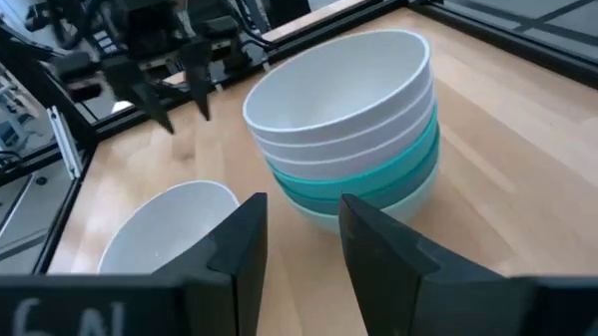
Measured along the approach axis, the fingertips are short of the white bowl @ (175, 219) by 0.222 m.
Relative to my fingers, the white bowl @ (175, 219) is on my left.
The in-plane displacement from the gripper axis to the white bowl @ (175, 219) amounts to 0.129 m left and 0.142 m down.
